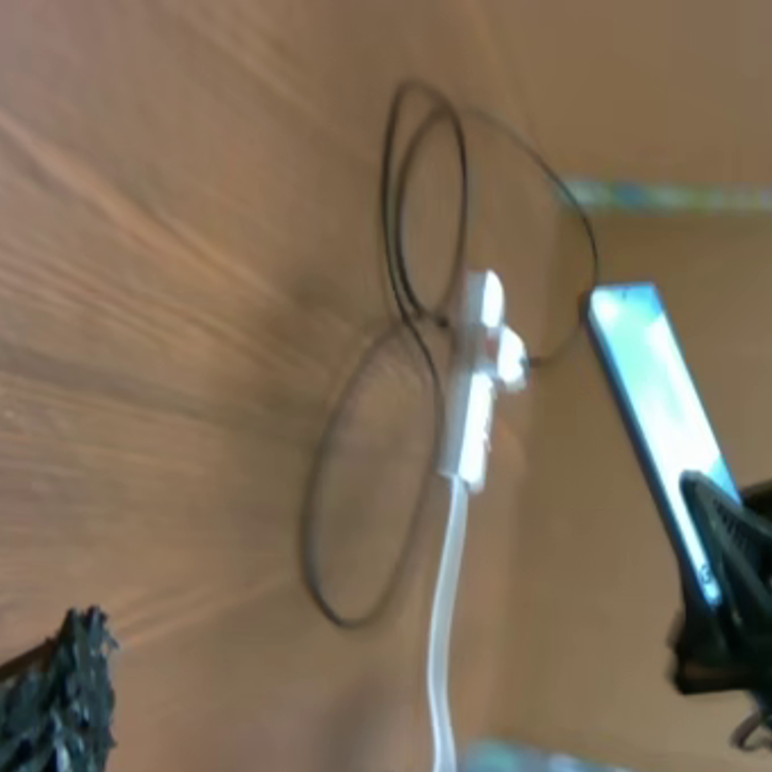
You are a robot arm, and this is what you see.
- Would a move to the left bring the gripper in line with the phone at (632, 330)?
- Nope
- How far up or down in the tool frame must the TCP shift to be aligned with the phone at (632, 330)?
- 5.2 centimeters down
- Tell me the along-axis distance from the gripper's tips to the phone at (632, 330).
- 27.0 centimeters
